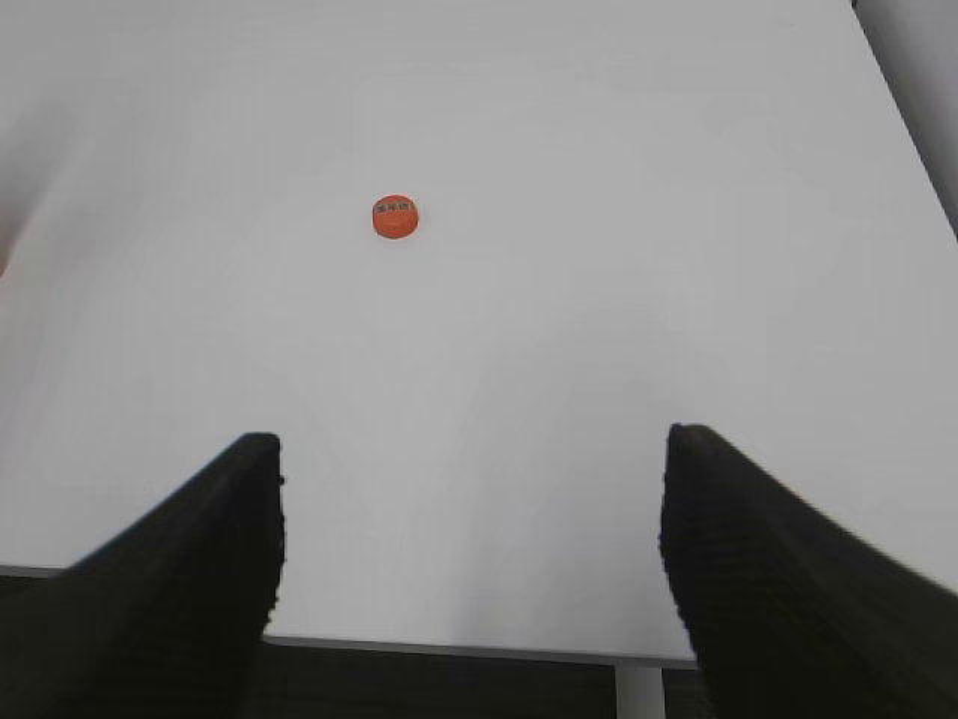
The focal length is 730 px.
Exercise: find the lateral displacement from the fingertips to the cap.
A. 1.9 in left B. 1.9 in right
A.
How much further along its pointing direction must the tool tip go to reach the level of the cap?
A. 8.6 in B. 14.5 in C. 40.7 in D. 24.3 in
B.
